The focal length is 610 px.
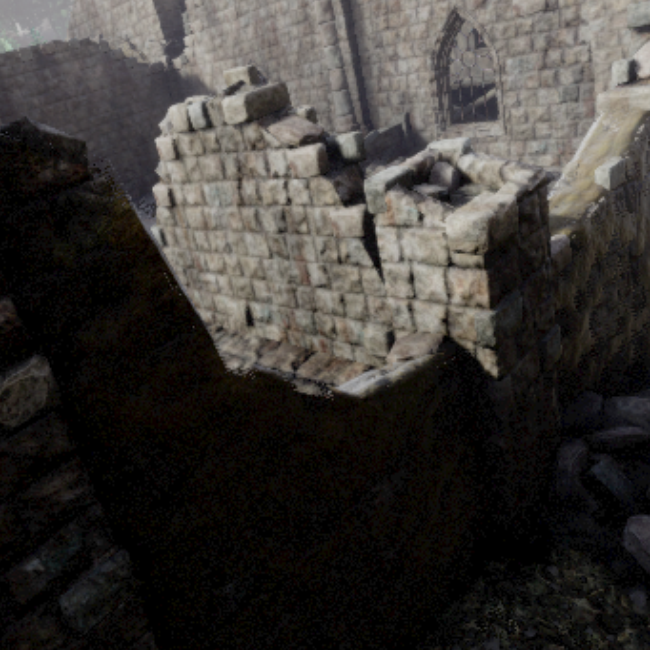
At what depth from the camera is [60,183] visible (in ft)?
11.5

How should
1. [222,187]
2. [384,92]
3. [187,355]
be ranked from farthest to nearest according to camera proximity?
[384,92]
[222,187]
[187,355]

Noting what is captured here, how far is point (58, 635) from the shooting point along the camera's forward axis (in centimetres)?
369

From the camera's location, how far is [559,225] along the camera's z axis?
8.68 m

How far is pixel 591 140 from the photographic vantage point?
9848 mm

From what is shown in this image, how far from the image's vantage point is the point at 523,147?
16.1m

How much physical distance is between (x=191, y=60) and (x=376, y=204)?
19.9 m

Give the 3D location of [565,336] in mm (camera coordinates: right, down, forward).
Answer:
(3217, 117, 8807)

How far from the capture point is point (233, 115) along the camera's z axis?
8.12 m

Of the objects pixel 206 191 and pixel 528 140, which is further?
pixel 528 140

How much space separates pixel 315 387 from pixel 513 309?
2993mm

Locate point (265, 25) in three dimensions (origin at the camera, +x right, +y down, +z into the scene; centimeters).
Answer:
(-204, -1013, 1983)

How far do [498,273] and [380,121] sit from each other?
1355 cm

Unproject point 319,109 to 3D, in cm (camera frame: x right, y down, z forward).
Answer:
(-26, -727, 2012)

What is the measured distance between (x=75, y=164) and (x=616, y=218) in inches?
326

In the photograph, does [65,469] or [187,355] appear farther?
[187,355]

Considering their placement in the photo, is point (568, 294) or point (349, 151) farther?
point (568, 294)

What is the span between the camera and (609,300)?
969 cm

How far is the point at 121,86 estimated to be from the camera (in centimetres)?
2321

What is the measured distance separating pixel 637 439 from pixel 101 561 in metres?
7.23

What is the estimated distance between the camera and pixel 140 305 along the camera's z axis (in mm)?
3997

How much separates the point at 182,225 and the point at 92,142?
49.4ft

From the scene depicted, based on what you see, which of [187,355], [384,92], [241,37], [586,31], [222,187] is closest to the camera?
[187,355]
